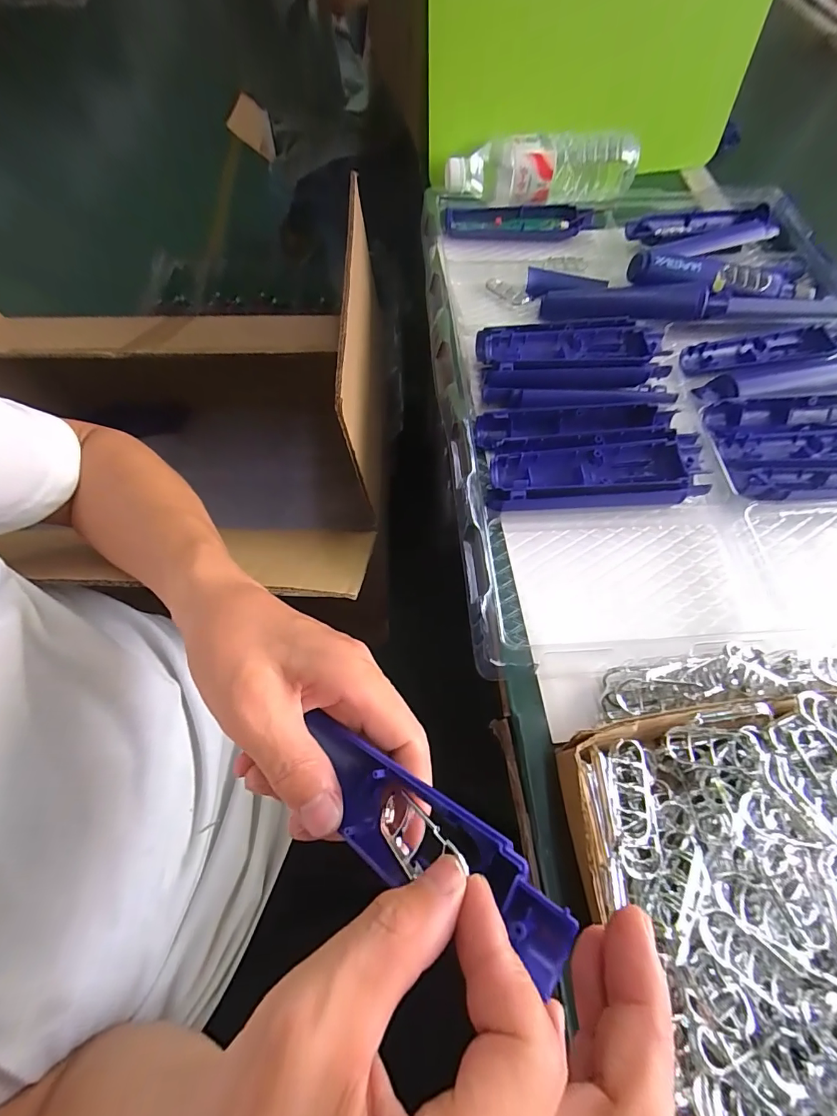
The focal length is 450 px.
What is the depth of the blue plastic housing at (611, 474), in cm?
35.7
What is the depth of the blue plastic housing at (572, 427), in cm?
38.0
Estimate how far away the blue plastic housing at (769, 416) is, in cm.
39.1
